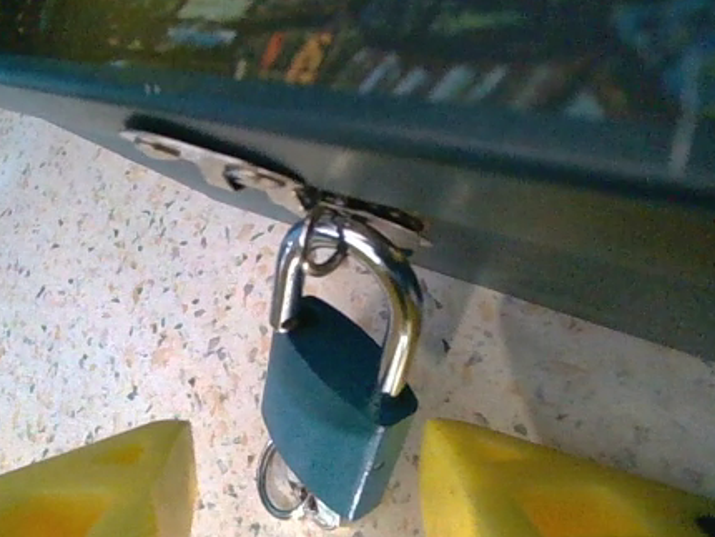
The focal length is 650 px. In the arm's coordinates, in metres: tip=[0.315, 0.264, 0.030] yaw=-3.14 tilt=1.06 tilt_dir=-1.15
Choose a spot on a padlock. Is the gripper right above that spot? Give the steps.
Padlock: at (336, 404)
Going straight down, the gripper lands at: (306, 452)
Error right in the image ≈ 0.008 m
Error up in the image ≈ 0.005 m
Image right, in the arm's axes = (cos(yaw), sin(yaw)) = (cos(-3.14), sin(-3.14)) = (-1.000, -0.002)
Image up, in the arm's axes = (-sin(yaw), cos(yaw)) = (0.002, -1.000)
Move = error right × image right + error up × image up = 0.008 × (-1.000, -0.002) + 0.005 × (0.002, -1.000) = (-0.008, -0.005) m
New position = tip + move = (0.315, 0.264) + (-0.008, -0.005) = (0.307, 0.259) m
Distance to move = √((-0.008)² + (-0.005)²) = 0.009 m
Lined up (within 0.02 m)? 0.009 < 0.02, so yes
